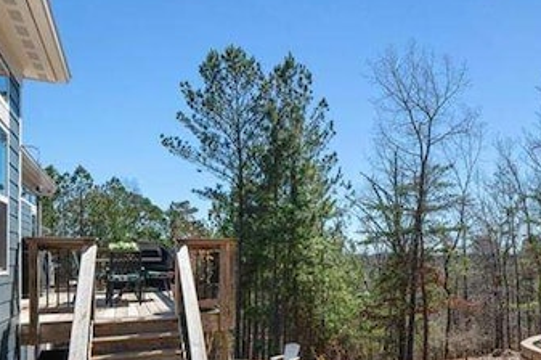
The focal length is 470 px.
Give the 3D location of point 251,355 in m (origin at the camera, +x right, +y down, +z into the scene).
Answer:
(-0.73, 6.97, 17.87)

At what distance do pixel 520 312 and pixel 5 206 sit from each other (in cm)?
2161

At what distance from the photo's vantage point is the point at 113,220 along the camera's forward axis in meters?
26.4

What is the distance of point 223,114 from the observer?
17499 millimetres

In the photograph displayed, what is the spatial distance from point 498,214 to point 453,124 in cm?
584

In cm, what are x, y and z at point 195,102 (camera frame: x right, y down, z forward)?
(-256, -265, 1761)

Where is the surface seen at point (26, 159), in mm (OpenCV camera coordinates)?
(-4085, -266, 8660)

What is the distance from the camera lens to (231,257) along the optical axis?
607 centimetres

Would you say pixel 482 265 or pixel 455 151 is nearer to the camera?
pixel 455 151

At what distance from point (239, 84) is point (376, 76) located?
4902 mm

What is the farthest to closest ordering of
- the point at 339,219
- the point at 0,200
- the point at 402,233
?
the point at 339,219 → the point at 402,233 → the point at 0,200

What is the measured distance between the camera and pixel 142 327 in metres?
5.28

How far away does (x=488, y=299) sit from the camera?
64.6 ft

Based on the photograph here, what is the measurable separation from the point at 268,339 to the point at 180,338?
1373 centimetres

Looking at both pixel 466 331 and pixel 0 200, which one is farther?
pixel 466 331

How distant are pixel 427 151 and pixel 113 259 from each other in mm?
12303

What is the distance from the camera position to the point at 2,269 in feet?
15.6

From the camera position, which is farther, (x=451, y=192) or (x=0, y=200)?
(x=451, y=192)

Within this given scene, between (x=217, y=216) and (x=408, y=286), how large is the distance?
759cm

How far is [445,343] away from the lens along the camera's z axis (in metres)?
17.1

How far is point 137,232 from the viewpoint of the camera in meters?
26.9

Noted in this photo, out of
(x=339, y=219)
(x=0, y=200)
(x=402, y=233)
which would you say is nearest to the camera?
(x=0, y=200)

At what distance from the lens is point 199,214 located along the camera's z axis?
848 inches
